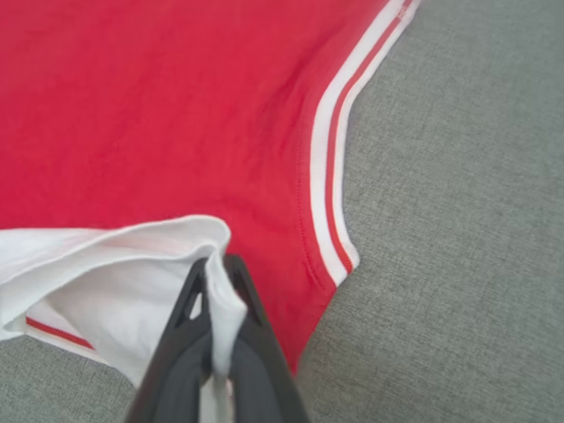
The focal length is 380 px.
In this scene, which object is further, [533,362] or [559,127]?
[559,127]

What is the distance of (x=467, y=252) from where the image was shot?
18.1 centimetres

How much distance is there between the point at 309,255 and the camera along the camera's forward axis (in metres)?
0.18

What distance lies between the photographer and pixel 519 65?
21.3 cm

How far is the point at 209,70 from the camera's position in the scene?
0.20m

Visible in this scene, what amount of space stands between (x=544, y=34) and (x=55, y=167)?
10.23 inches

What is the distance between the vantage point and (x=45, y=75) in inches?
7.94

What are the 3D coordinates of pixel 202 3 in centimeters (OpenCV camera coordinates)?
(-4.5, -11.6, 21.4)

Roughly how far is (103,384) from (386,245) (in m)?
0.15

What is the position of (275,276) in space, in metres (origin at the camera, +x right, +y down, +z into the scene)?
(-0.003, 0.029, 0.173)

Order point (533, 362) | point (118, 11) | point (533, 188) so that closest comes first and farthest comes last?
1. point (533, 362)
2. point (533, 188)
3. point (118, 11)

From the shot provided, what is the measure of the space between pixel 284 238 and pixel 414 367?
0.249 ft

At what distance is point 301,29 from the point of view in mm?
207

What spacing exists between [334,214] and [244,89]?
0.08 meters

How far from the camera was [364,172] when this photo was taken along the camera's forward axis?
0.624 ft

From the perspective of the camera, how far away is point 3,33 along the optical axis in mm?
211

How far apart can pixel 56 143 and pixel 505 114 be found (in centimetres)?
22.3

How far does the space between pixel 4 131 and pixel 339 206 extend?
7.22 inches

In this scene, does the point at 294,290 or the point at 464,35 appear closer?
the point at 294,290

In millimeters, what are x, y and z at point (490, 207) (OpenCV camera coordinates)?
(90, -1, 188)

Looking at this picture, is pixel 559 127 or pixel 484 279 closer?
pixel 484 279

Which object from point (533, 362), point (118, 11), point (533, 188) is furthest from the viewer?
point (118, 11)

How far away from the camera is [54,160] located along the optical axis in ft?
0.61
